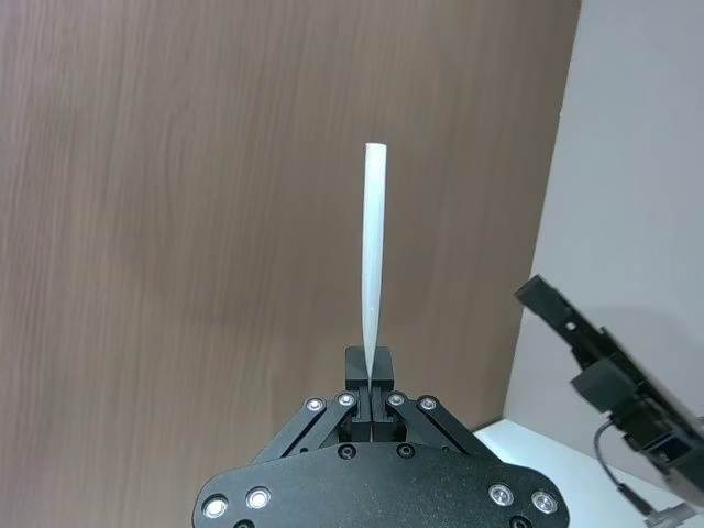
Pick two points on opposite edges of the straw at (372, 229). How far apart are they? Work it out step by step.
True span: about 8.6 cm
Edge pixels: (367, 376), (376, 143)
Span in the image = sqrt((376 - 367)^2 + (376 - 143)^2) = 233 px
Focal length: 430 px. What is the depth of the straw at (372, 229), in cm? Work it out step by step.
Depth = focal length * true span / span in the image = 430 * 8.6 / 233 = 15.9 cm
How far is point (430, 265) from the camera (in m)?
0.560
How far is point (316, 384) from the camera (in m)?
0.460
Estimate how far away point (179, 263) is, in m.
0.334
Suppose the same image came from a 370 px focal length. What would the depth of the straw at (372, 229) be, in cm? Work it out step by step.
Depth = focal length * true span / span in the image = 370 * 8.6 / 233 = 13.7 cm
